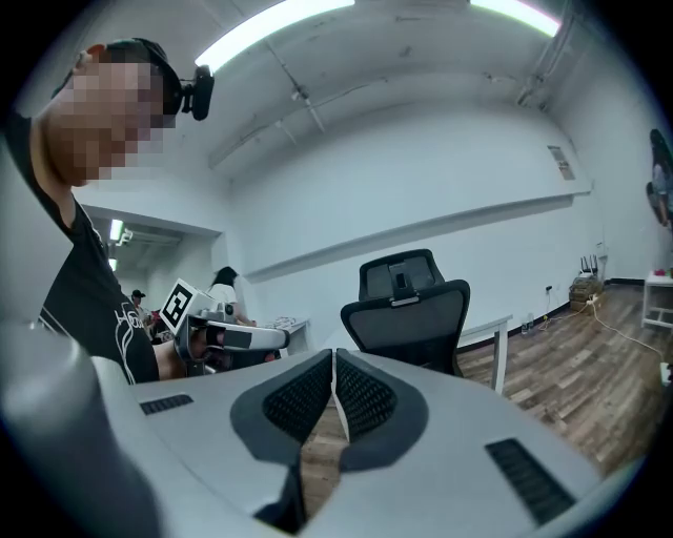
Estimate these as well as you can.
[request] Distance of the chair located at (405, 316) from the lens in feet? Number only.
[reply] 1.8
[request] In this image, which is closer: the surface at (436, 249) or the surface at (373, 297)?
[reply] surface at (373, 297)
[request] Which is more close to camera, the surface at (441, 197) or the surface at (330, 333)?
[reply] surface at (441, 197)
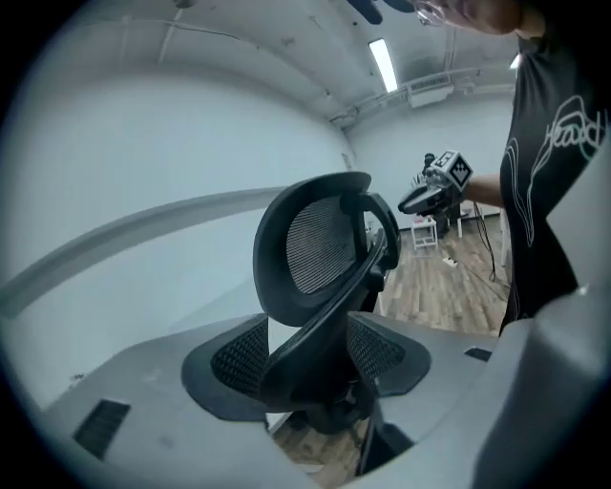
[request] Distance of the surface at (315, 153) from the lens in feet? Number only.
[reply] 6.2
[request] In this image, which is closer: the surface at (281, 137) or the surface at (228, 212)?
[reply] surface at (228, 212)
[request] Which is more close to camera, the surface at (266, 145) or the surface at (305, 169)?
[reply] surface at (266, 145)
